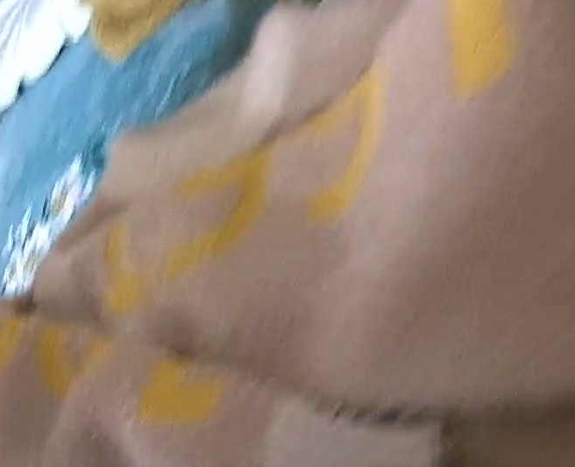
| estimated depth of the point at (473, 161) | 121 millimetres |
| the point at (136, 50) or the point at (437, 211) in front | the point at (437, 211) |
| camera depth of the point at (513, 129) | 117 millimetres |
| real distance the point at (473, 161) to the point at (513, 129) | 12 millimetres |
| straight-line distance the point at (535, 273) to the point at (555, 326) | 13 millimetres |
